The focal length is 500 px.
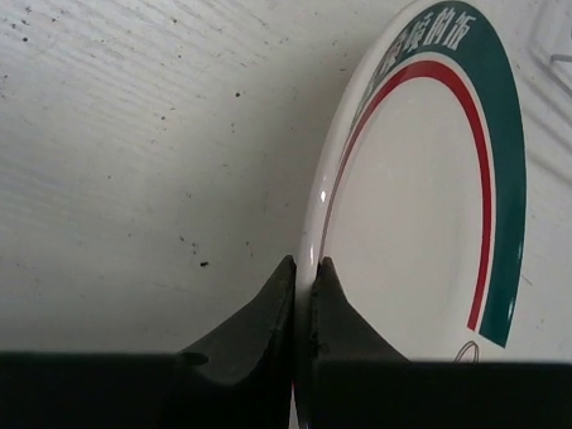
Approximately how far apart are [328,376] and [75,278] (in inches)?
6.04

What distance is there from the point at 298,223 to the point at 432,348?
0.322ft

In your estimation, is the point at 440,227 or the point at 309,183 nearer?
the point at 309,183

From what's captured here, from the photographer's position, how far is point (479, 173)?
23.3 centimetres

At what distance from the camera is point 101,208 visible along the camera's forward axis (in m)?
0.17

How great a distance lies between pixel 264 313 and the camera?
101mm

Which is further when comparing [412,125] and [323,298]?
[412,125]

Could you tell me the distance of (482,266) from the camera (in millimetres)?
249

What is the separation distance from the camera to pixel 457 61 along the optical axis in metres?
0.20

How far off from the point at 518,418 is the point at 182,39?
0.542 ft

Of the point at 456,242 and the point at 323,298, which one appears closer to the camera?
the point at 323,298

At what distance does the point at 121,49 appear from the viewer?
0.533ft

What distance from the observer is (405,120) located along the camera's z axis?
0.657 ft

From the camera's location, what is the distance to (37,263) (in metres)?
0.16

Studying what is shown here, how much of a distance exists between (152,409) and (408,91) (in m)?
0.18

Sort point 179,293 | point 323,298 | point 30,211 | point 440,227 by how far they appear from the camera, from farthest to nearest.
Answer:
point 440,227 → point 179,293 → point 30,211 → point 323,298

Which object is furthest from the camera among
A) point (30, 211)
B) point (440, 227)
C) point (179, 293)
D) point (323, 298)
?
point (440, 227)

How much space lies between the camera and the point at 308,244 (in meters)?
0.13

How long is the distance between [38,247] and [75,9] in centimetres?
7.4

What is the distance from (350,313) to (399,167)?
120 millimetres

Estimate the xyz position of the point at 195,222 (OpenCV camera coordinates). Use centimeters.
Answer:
(-3.3, 0.3, 18.4)

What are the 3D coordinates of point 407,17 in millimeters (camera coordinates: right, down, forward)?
(37, -60, 147)

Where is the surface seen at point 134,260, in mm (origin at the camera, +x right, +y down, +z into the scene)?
(-52, 16, 176)
